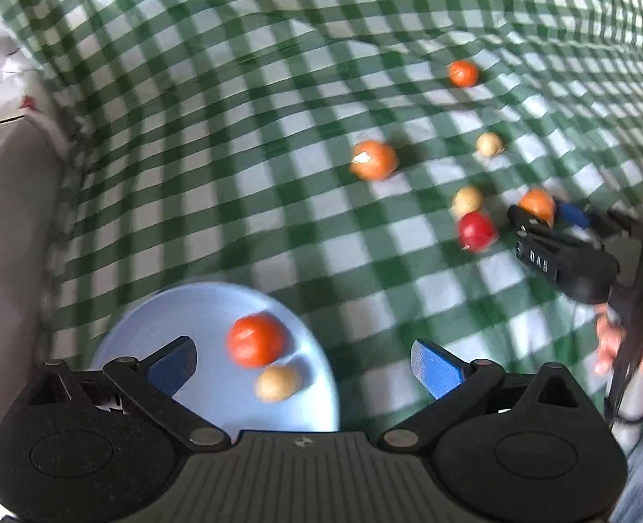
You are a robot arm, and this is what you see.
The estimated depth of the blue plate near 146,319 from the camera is 23.5 cm.
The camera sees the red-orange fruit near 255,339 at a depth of 21.3 cm.
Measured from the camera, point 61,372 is 7.1 cm away.
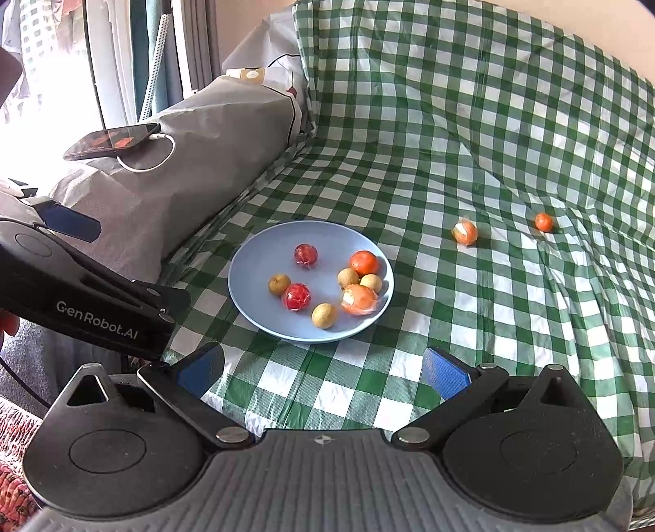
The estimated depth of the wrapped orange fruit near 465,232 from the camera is 43.4 cm.
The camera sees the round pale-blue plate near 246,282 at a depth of 35.7 cm.
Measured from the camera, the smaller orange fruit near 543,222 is 46.9 cm away.
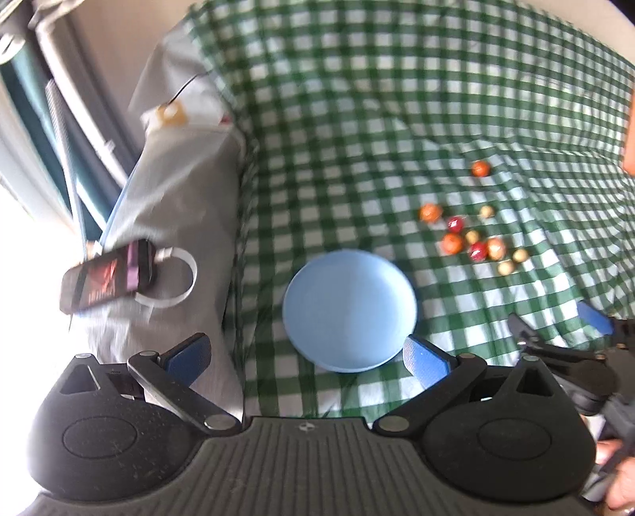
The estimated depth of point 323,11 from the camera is 45.6 cm.
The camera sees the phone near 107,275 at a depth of 30.6 cm.
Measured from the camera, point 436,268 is 47.7 cm away.
